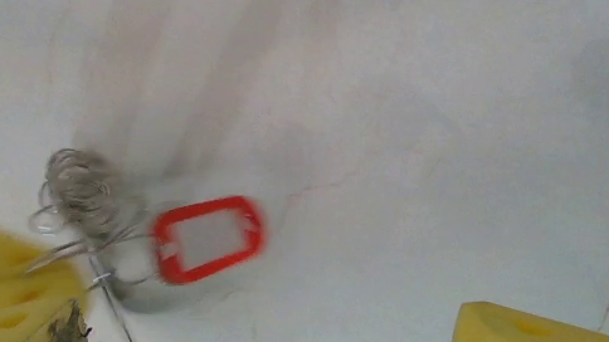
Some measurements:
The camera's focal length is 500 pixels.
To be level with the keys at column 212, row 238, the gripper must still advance 105 mm.
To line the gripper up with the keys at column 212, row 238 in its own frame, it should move 24 mm to the left and 61 mm down.
